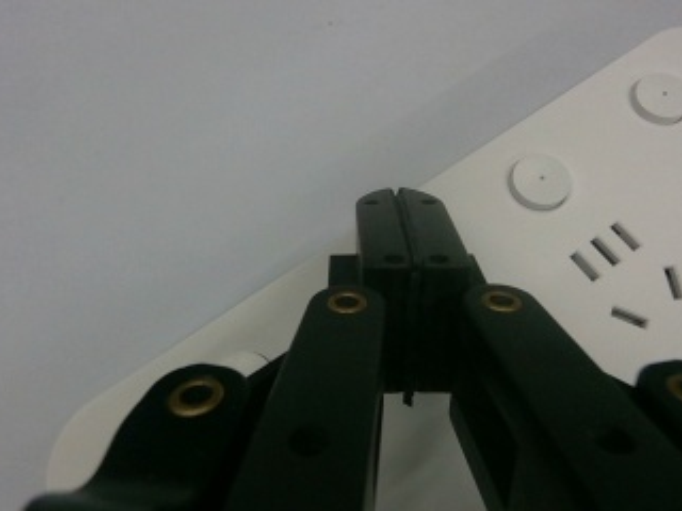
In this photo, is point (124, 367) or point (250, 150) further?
point (250, 150)

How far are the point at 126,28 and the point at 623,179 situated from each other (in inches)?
7.36

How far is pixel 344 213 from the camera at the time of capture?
0.486 ft

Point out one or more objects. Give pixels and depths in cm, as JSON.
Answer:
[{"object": "flat white plastic power strip", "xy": [661, 203], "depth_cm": 10.7}]

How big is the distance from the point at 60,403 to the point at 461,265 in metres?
0.122

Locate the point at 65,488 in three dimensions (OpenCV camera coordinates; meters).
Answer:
(-0.057, 0.049, 0.098)

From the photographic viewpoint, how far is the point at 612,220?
107 mm

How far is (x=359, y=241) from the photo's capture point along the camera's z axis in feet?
0.304

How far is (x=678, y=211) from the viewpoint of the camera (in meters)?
0.106

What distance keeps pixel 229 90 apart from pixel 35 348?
0.346 feet

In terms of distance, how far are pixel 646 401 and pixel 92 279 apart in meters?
0.149

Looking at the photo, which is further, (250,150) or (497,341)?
(250,150)

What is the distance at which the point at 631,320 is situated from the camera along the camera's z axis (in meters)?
0.100

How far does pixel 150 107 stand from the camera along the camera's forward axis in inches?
6.75

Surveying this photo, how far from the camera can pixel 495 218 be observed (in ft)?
0.361

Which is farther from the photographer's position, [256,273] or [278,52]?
[278,52]

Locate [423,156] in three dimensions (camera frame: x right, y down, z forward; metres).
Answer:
(0.027, -0.033, 0.153)

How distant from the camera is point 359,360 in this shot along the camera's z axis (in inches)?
2.51
